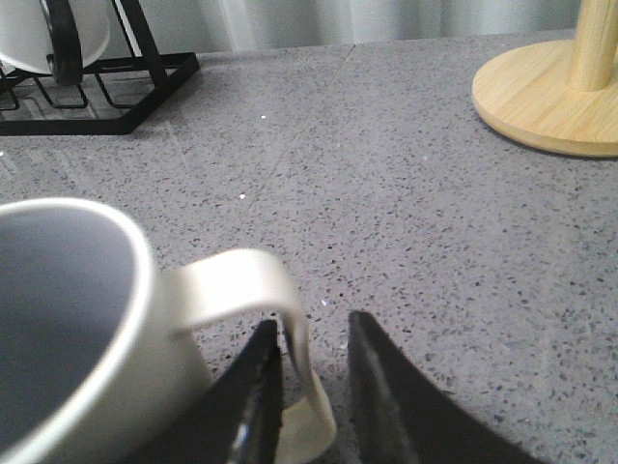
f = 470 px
the light wooden stand at x=554, y=92 camera distance (centimetres) = 27.9
distance from camera to the surface at x=529, y=313 (centimetres) = 18.0
nearest to cam (the surface at x=108, y=175|the surface at x=137, y=388) = surface at x=137, y=388
measured depth of the surface at x=324, y=85 (centimetres) = 37.7
